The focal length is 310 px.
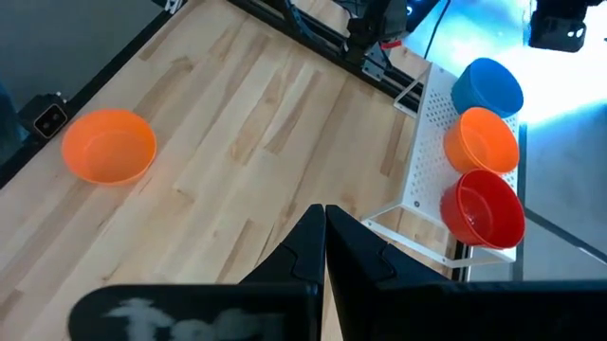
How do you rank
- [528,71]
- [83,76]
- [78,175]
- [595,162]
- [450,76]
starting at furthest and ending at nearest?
[528,71] → [595,162] → [450,76] → [83,76] → [78,175]

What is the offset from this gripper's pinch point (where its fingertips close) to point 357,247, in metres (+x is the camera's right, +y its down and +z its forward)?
(0.003, 0.001, -0.034)

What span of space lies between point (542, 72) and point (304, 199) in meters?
3.15

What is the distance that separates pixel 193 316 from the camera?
0.03 m

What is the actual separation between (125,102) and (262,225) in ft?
1.01

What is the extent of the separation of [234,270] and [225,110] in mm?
284

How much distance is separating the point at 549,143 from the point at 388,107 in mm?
2340

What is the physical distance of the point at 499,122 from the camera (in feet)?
1.69

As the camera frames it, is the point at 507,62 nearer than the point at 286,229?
No

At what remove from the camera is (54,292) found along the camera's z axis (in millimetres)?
395

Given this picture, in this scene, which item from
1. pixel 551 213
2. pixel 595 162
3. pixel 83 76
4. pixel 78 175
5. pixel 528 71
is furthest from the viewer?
pixel 528 71

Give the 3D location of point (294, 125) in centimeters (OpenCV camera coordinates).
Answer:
(-1.4, -8.5, 61.0)

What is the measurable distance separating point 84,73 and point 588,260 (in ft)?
9.11

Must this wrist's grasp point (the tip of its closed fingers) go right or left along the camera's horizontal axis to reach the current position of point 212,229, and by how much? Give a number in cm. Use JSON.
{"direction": "left", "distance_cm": 15.0}

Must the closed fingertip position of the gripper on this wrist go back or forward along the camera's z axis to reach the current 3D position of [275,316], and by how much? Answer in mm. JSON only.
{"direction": "back", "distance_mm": 75}

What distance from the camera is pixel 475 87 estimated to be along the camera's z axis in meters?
0.57

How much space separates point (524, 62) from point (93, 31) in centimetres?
320.3

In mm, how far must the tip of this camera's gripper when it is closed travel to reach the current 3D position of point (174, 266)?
413

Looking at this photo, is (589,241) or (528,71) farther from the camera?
(528,71)

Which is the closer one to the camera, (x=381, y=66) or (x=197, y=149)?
(x=197, y=149)

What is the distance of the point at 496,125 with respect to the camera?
51.8 centimetres

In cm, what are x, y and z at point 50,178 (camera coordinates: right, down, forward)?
(-35.9, 1.4, 43.9)

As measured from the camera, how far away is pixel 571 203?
7.058ft

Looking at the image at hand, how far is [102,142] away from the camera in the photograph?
476 millimetres

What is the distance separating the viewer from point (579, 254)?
78.16 inches

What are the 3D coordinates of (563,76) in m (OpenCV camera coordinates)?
(2.404, -0.846, 2.804)

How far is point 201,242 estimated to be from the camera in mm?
475
